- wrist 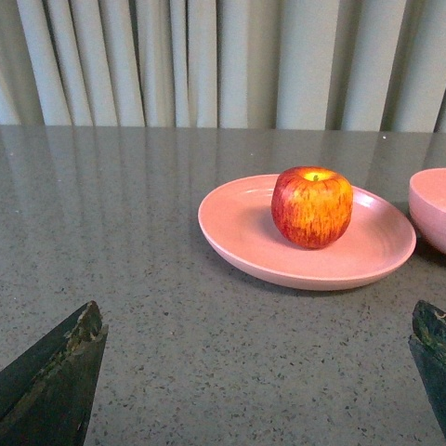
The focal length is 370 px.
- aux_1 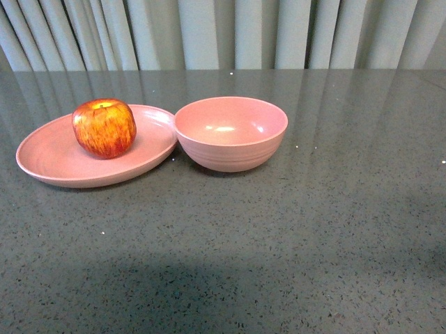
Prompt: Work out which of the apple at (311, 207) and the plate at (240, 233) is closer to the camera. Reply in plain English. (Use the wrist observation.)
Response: Of the apple at (311, 207) and the plate at (240, 233), the one in front from the camera's view is the apple.

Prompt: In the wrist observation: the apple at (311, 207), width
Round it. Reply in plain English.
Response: The breadth of the apple at (311, 207) is about 3 inches.

